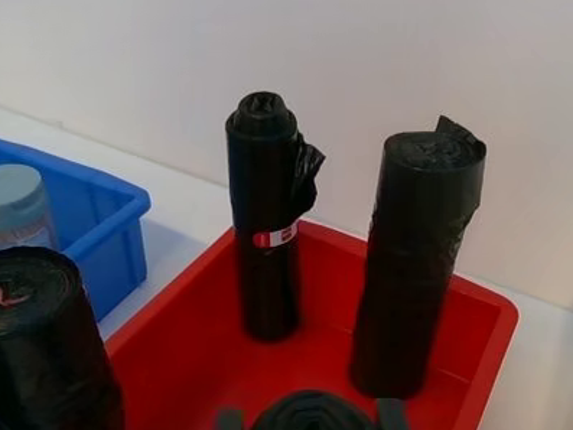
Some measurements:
Q: Tell me the distance between the camera and point (495,227). Don't use digits.
A: forty-one centimetres
Q: I want to know how far point (433,336) is from the camera. Don't use digits.
A: thirty-one centimetres
Q: Please determine whether point (365,186) is closer to the camera than point (59,361).
A: no
